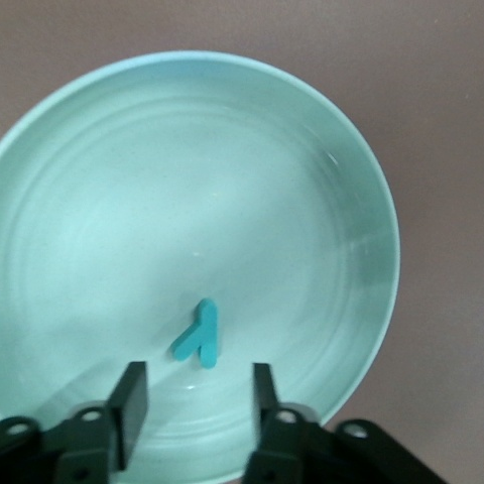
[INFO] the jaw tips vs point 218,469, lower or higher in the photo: Higher.
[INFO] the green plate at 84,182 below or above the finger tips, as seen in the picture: Above.
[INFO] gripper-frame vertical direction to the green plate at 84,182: Up.
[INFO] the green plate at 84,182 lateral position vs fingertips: 0.049 metres to the left.
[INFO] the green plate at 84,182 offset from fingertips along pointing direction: 0.011 metres.
